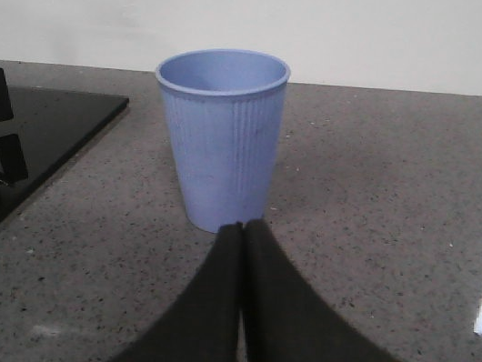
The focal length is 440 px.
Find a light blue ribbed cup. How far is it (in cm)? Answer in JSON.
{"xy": [223, 95], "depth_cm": 23.5}
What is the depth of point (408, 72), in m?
0.528
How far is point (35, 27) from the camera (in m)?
0.587
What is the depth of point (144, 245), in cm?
28.7
